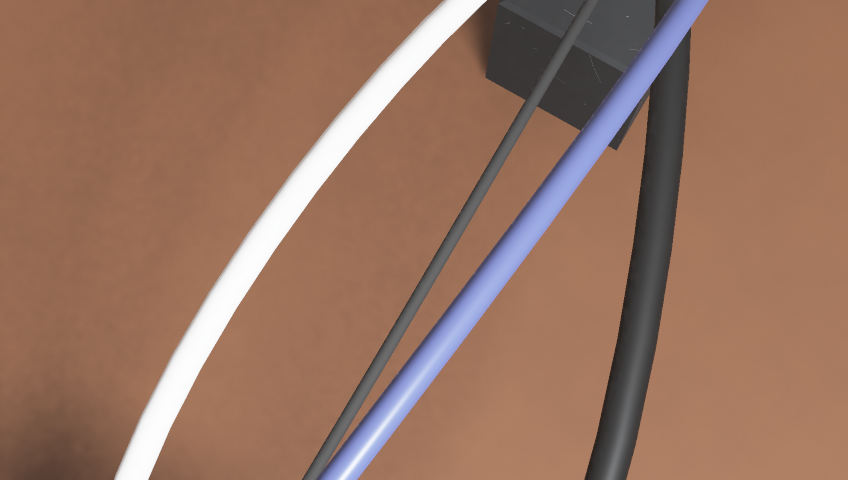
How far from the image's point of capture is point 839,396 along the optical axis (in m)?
0.597

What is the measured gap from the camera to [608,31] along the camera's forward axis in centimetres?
54.9

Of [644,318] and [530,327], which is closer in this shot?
[644,318]

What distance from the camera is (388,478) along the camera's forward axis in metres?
0.585

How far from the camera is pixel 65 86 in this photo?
625 mm

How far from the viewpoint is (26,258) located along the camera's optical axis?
60.5cm

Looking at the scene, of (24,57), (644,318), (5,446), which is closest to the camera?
(644,318)

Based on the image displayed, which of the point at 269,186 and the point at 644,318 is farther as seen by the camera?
the point at 269,186

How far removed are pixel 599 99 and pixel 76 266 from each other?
0.228 metres

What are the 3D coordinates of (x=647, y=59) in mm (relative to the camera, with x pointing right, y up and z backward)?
(48, 38, -308)

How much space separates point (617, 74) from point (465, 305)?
28.9 cm

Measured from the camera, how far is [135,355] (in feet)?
1.953

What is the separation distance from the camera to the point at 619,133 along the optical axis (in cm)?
60.2

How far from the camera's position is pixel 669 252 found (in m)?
0.399

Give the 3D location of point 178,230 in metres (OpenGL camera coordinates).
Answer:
(-0.104, 0.004, -0.609)

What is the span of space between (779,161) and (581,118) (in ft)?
0.294

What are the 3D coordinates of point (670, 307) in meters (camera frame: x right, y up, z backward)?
(0.103, -0.028, -0.606)

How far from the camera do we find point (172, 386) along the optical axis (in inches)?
15.83

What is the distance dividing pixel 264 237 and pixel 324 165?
0.027m

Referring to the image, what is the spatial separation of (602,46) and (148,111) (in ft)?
0.662

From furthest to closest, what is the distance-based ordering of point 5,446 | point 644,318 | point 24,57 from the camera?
1. point 24,57
2. point 5,446
3. point 644,318

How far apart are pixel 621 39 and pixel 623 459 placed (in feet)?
0.695

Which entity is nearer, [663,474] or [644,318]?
[644,318]
